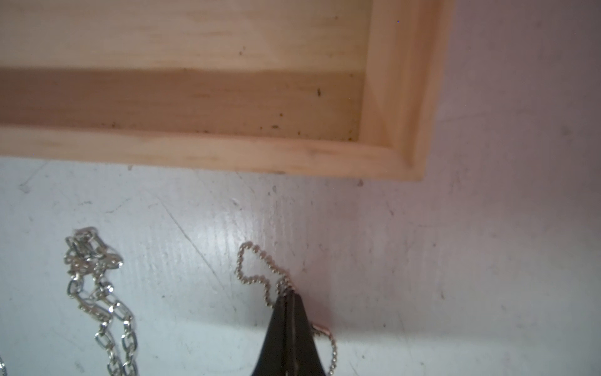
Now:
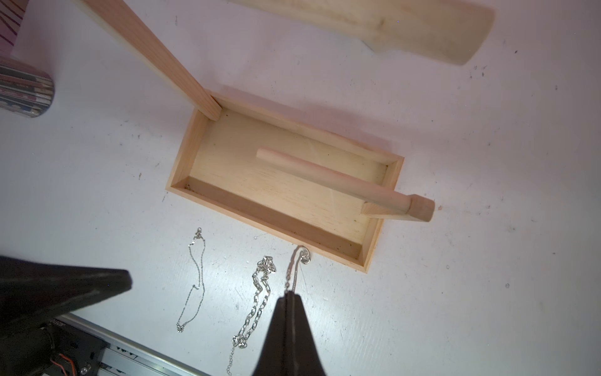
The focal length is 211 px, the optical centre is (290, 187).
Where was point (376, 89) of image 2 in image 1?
out of view
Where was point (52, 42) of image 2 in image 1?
out of view
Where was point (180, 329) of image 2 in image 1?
out of view
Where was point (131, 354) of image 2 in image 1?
out of view
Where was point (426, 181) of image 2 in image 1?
out of view
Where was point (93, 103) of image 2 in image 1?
out of view
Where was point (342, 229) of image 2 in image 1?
[267, 42]
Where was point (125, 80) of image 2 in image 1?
out of view
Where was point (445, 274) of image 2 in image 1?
out of view
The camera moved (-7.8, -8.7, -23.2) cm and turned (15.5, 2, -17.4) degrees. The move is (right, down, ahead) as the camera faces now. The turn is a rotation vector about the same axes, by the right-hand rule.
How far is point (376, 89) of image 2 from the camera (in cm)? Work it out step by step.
Same point in image 1: out of view, so can't triangulate
Estimated depth ≈ 33.0 cm
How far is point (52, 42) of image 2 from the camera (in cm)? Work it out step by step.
Same point in image 1: out of view, so can't triangulate
Estimated depth ≈ 39.2 cm
